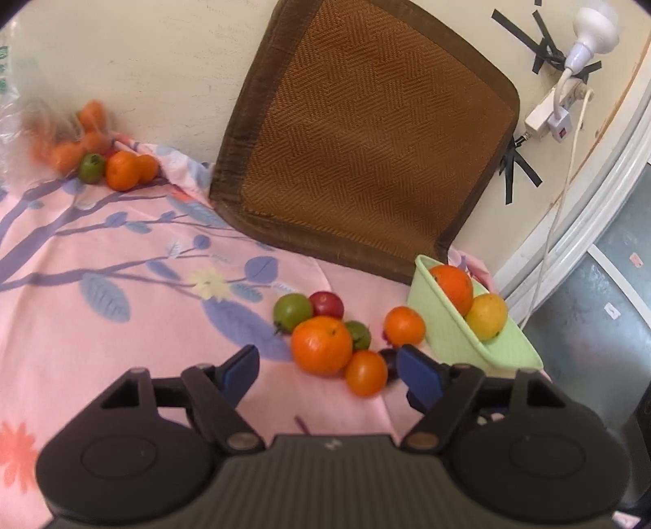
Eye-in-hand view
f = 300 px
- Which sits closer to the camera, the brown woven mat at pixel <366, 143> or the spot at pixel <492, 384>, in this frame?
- Going with the spot at pixel <492, 384>.
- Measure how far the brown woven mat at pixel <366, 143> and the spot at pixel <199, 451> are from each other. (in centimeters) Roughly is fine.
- It comes to 36 cm.
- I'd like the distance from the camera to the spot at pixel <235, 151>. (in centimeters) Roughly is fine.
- The camera is 31 cm from the spot at pixel <235, 151>.
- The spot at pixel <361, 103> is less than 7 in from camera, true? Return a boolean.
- False
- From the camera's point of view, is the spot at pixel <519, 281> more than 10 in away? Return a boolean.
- True
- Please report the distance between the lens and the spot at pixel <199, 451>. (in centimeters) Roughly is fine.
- Looks like 5 cm.
